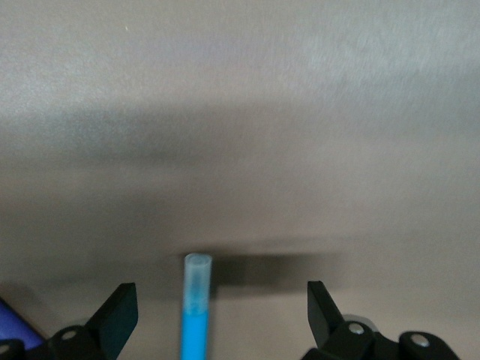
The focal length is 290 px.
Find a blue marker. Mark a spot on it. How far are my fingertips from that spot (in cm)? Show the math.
Where the fingertips would meet: pixel (222, 286), depth ≈ 16.4 cm
Blue marker: pixel (196, 285), depth ≈ 17.5 cm
Forward = object depth − fingertip depth = 17.5 − 16.4 = 1.1 cm
Right of the fingertips ≈ -1.7 cm
Down from the fingertips ≈ 0.3 cm
Distance = √(forward² + right² + down²) = √(1.1² + (-1.7)² + 0.3²) = 2.0 cm
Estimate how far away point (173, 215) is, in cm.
16.9
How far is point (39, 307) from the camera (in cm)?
19.5
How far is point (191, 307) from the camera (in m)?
0.175
